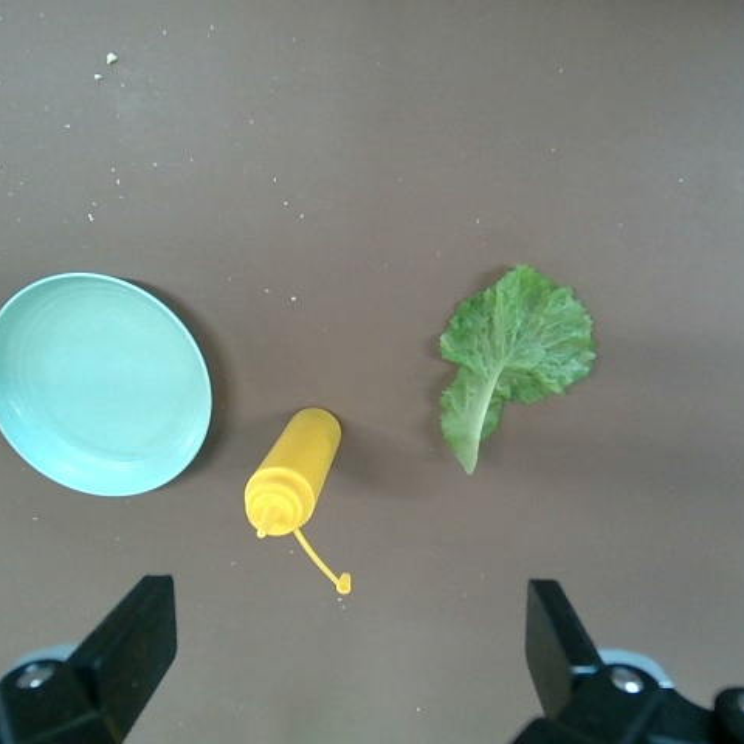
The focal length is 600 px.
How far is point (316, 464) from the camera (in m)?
0.44
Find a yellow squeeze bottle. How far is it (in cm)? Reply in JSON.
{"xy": [284, 489], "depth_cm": 39.0}
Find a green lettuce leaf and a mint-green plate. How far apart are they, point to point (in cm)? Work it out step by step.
Green lettuce leaf: at (518, 340), depth ≈ 48.4 cm
Mint-green plate: at (93, 372), depth ≈ 52.3 cm
Gap in the image plane ≈ 36.4 cm
Depth gap = 52.3 - 48.4 = 3.9 cm
Total distance = sqrt(gap in the image plane^2 + depth gap^2) = sqrt(36.4^2 + 3.9^2) = 36.6 cm
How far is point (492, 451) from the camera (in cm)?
53.0
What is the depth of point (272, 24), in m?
0.45
